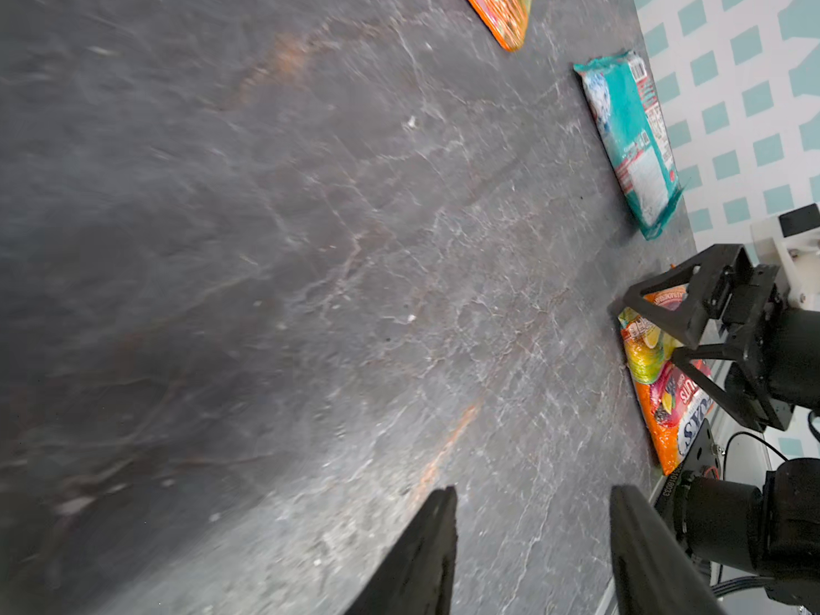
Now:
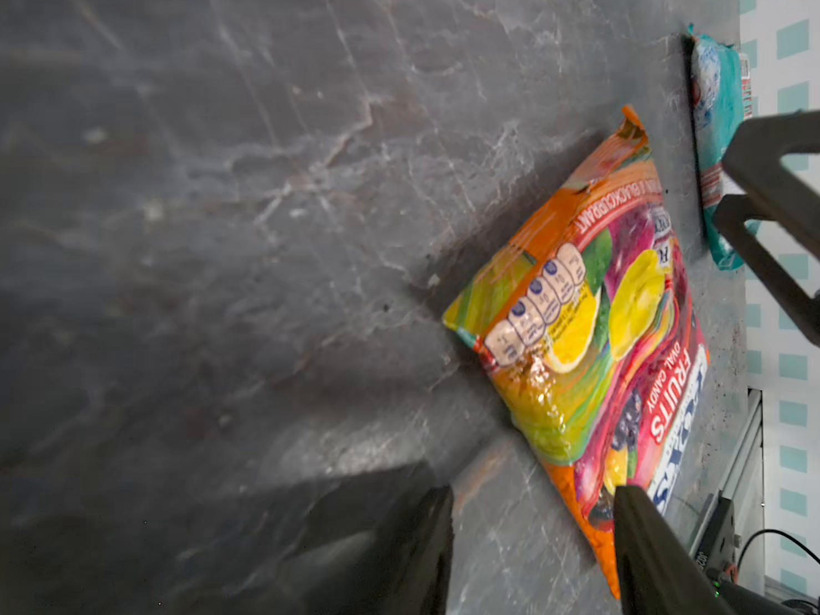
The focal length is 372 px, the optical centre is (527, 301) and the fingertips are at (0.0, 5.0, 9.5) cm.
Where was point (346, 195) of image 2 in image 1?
[356, 290]
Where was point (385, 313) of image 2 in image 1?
[389, 342]
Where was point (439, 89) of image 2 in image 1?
[391, 213]
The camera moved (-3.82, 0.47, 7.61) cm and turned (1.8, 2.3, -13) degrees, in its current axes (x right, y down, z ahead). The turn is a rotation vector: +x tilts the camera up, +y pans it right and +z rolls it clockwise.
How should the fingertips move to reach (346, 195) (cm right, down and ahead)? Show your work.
In image 1: (356, 290)
Lens distortion: small, but non-square pixels can throw off triangulation
Depth by eye ≈ 8.0 cm
Right of the camera ≈ -3.9 cm
Down from the camera ≈ -2.1 cm
Offset = (right, down, depth) − fingertips = (-3.9, -2.1, 8.0) − (0.0, 5.0, 9.5) = (-3.9, -7.1, -1.5) cm
Is that point where the fingertips would close? no
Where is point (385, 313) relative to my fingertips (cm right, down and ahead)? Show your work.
In image 1: (389, 342)
Lens distortion: small
Without the rotation = (389, 342) rotated by (-1.8, -2.3, 13) degrees = (364, 320)
Disparity in x = 364 − 385 = -21 px
Pixels from centre = 364 − 527 = -163 px
Depth = (focal length × move right − pixels from centre × move ahead) / disparity = (372 × (-3.82) − (-163) × 7.61) / (-21) = (-1421.04 − (-1240.43)) / (-21) = -180.61 / (-21) = 8.6 cm
Right of the camera = (x − centre x) × depth / focal length = (385 − 527) × 8.6 / 372 = -3.3 cm
Down from the camera = (y − centre y) × depth / focal length = (313 − 301) × 8.6 / 372 = 0.3 cm
Offset = (right, down, depth) − fingertips = (-3.3, 0.3, 8.6) − (0.0, 5.0, 9.5) = (-3.3, -4.7, -0.9) cm
Is that point where the fingertips would close? no
